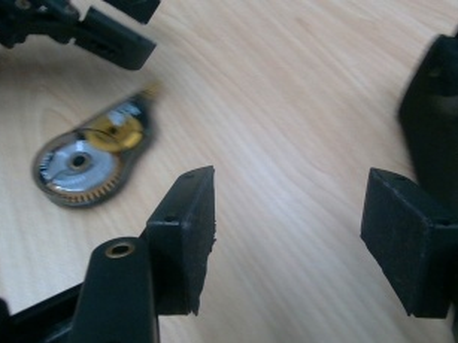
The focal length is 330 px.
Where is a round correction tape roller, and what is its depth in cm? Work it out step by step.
Position in the image: (85, 160)
Opposite edges: (43, 189), (151, 129)
Size in pixels = √((151 − 43)² + (189 − 129)²) = 124 px
Real size ≈ 6.9 cm
Distance from the camera = focal length × real size ÷ size in pixels = 330 × 6.9 ÷ 124 = 18.4 cm
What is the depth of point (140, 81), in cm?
24.0
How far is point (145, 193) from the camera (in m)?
0.19
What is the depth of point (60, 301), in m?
0.06
